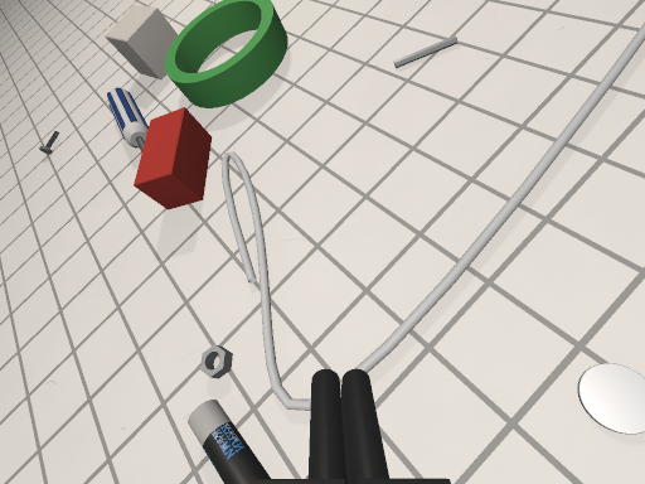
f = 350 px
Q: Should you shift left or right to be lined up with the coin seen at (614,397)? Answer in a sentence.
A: Relative to the gripper, the coin seen at (614,397) is on the right.
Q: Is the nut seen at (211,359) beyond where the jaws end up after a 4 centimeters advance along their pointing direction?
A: yep
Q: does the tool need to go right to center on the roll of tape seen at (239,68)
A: nope
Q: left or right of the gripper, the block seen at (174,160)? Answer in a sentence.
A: With the gripper as reference, the block seen at (174,160) sits to the left.
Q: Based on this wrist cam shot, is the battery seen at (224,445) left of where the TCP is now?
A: yep
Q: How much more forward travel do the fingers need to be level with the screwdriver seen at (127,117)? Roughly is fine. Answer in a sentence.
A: Projected onto the approach axis, the distance from the fingertips to the screwdriver seen at (127,117) comes to 8 inches.
